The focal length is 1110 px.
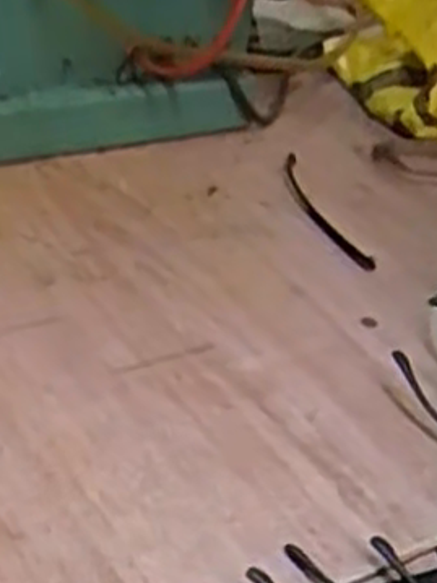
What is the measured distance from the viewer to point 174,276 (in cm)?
63.9

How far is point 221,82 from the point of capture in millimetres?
773

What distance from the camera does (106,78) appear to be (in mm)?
725

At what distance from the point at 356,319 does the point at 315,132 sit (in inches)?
9.24

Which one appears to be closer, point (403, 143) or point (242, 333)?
point (242, 333)

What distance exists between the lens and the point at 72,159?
72.7 centimetres

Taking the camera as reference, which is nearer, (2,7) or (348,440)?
(348,440)

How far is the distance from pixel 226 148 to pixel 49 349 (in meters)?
0.258

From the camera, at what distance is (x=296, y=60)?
867 millimetres

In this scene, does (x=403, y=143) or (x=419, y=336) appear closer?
(x=419, y=336)

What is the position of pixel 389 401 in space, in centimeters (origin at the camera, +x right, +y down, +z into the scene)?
(8.8, 5.7, 56.9)

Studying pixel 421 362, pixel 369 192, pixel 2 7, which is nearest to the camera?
pixel 421 362

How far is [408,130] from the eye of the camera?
814mm

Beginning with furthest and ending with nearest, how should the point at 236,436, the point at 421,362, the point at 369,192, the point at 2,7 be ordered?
the point at 369,192, the point at 2,7, the point at 421,362, the point at 236,436

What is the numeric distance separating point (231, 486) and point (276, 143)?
13.61 inches

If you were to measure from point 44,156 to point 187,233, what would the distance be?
0.116m

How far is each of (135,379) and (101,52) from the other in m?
0.251

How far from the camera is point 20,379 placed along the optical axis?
0.550 m

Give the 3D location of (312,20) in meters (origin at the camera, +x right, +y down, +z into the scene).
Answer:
(0.083, -0.241, 0.989)

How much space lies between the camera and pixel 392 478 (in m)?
0.527

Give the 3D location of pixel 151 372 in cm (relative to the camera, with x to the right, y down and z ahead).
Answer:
(-3.4, 4.2, 56.5)

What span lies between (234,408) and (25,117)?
0.260 metres

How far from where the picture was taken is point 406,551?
19.28 inches
